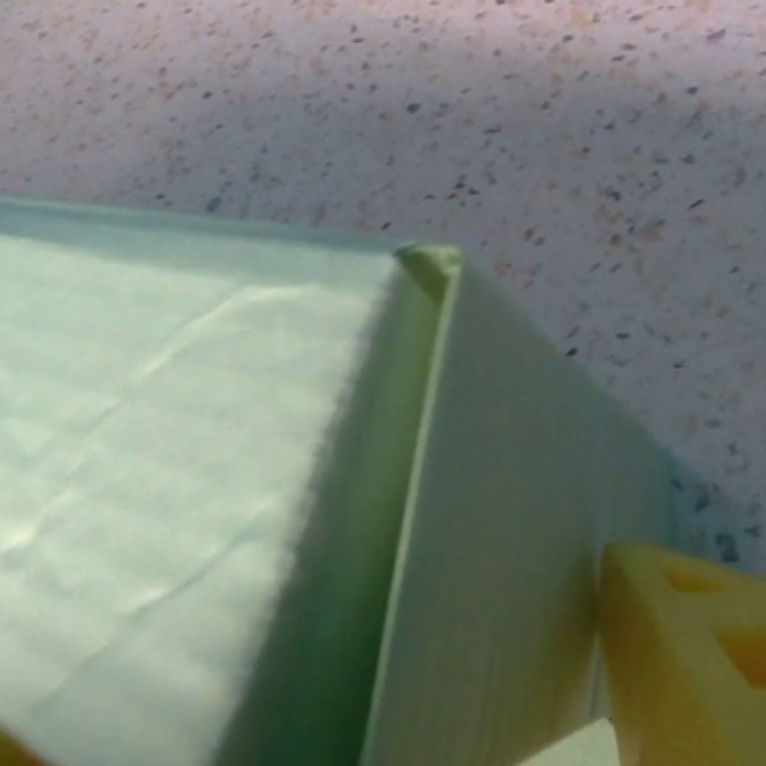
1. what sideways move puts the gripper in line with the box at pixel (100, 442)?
2.9 cm left
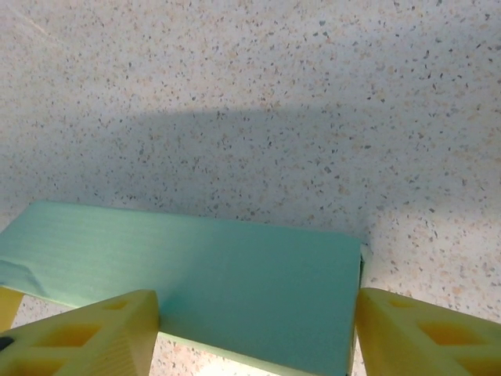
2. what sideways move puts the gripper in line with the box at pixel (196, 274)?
2.0 cm left
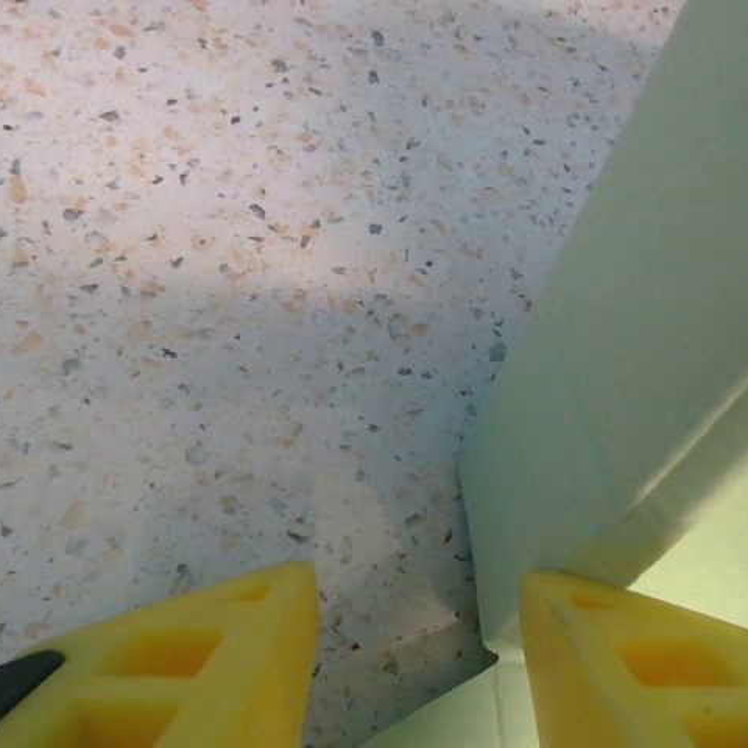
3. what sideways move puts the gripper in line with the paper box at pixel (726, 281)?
3.0 cm right
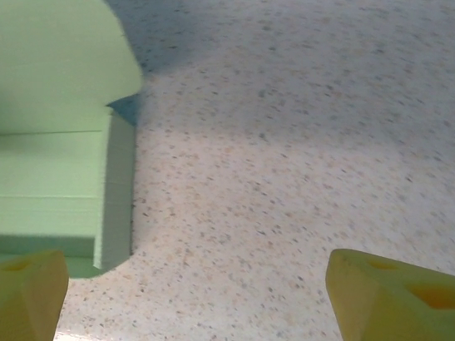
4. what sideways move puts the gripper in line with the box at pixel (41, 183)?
12.6 cm left
